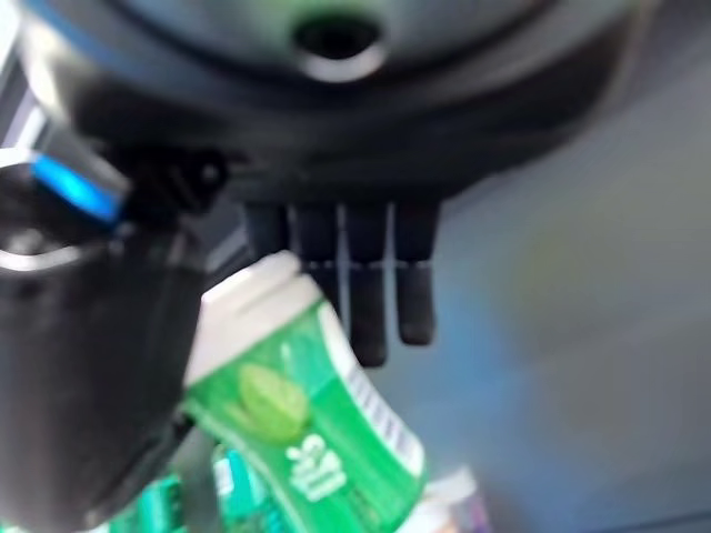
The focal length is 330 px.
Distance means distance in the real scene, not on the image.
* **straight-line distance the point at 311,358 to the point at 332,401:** 1.1 cm
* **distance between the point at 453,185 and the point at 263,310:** 5.4 cm
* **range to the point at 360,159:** 5.9 cm
